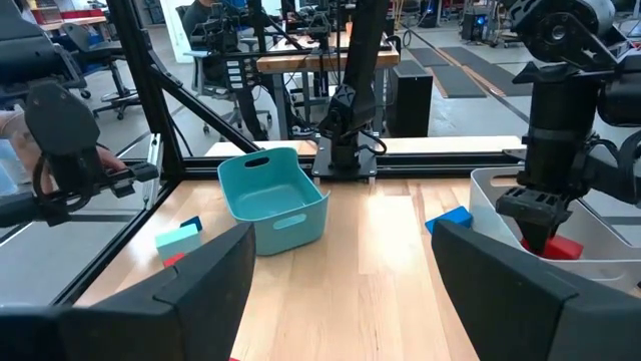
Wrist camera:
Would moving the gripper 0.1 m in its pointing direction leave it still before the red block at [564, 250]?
yes
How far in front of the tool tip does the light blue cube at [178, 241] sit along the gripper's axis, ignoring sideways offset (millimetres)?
316 mm
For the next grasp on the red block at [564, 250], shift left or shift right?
right
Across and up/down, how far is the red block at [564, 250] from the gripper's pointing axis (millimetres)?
286 mm right and 164 mm down
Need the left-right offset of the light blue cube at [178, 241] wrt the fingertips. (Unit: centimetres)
21.7 cm left
